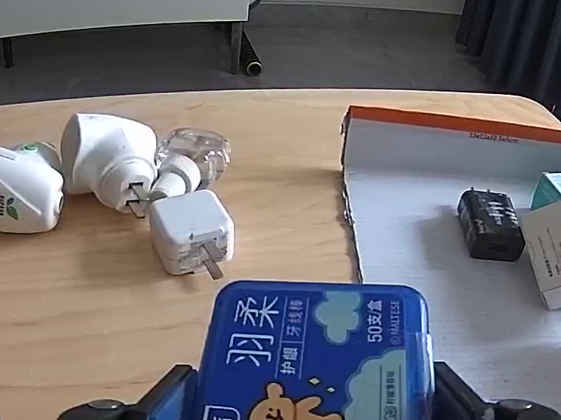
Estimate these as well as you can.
Input: If this photo were printed and then turned round through a half circle, which side would the shallow cardboard tray at pixel [475, 129] be on, right or left?
Output: left
Input: Measuring sideways from the white square charger at pixel [192, 233], which edge of the frame, left or right, could a ruler reach only in the longest distance?
Output: right
Input: If the shallow cardboard tray at pixel [475, 129] had to be moved to sit on the centre marker, should it go right or left?
Output: left
Input: If the image were rotated by two quarter turns, would the white square charger at pixel [192, 233] sit on the left or right?
Output: right
